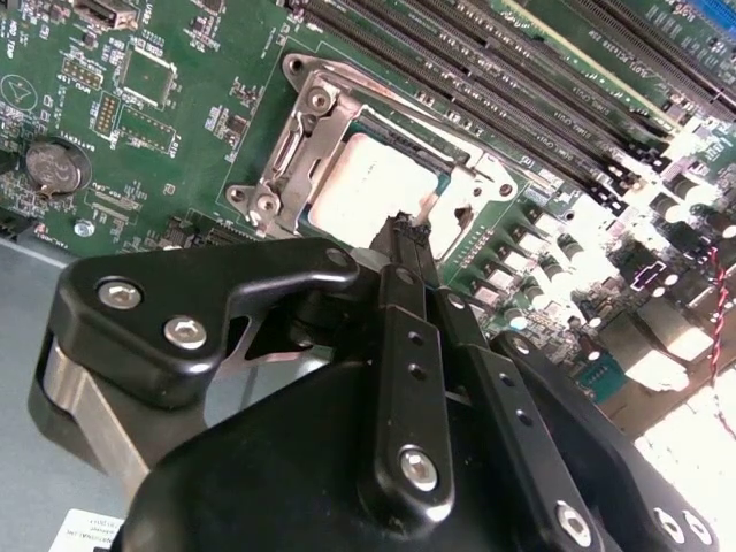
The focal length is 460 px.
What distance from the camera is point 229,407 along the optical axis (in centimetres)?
18.6

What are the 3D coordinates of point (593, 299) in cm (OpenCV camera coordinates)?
(10.8, 1.2, 21.6)

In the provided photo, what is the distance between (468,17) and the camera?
14.9 cm

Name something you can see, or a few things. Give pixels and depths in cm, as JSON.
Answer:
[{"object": "round silver coin battery", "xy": [58, 167], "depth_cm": 17.3}]

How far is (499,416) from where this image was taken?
8.1 centimetres

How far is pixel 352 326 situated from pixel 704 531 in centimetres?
7.9

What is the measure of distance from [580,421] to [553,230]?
0.110 metres

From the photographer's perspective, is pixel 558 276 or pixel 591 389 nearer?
pixel 558 276

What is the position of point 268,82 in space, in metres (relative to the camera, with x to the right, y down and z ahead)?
(-0.036, -0.069, 0.163)

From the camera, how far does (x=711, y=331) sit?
195mm

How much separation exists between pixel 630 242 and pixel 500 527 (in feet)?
0.562

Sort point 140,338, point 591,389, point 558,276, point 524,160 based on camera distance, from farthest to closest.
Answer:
1. point 591,389
2. point 558,276
3. point 524,160
4. point 140,338

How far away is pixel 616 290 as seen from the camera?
0.213m

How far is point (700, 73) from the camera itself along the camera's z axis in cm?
15.4

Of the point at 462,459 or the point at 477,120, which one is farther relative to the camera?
the point at 477,120

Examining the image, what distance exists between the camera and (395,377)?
3.11 inches

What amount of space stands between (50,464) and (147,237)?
0.095 meters

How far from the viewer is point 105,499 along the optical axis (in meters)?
0.137
